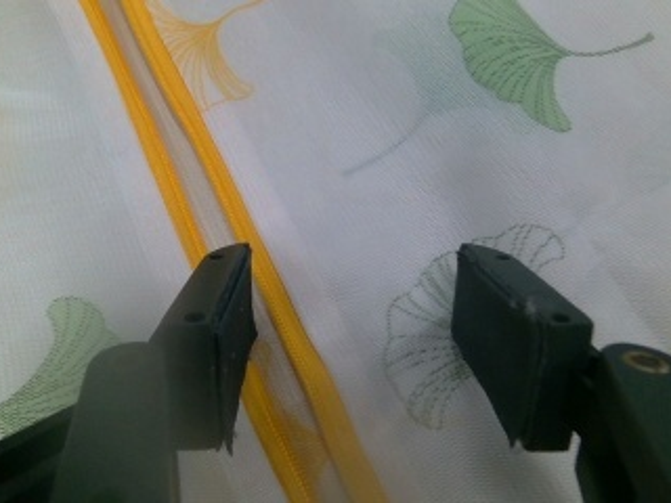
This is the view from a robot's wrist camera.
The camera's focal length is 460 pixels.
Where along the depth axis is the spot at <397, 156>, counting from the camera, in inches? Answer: ~5.1 in
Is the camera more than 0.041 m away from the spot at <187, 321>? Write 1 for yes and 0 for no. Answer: 1
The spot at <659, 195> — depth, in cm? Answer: ~12.4 cm
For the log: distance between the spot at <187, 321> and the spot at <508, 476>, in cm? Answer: ~7.9 cm
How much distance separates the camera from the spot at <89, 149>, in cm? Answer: ~12.9 cm
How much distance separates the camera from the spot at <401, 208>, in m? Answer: ~0.123 m
